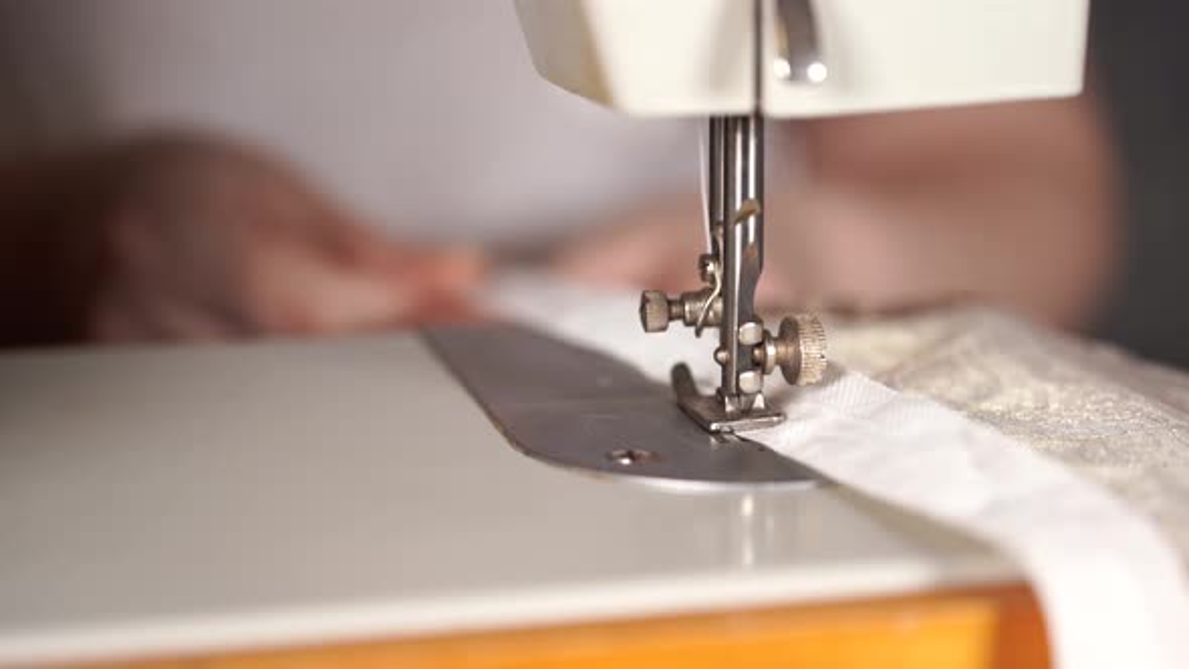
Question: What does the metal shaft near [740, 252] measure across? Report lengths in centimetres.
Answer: 0.6 centimetres.

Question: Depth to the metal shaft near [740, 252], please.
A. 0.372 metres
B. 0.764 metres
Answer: A

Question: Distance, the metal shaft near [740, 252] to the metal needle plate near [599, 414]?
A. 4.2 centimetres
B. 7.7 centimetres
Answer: A

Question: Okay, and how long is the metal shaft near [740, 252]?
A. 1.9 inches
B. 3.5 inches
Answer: A

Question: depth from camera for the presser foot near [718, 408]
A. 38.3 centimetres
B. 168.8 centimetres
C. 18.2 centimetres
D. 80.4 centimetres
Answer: A

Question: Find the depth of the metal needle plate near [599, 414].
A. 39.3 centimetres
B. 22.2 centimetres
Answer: A

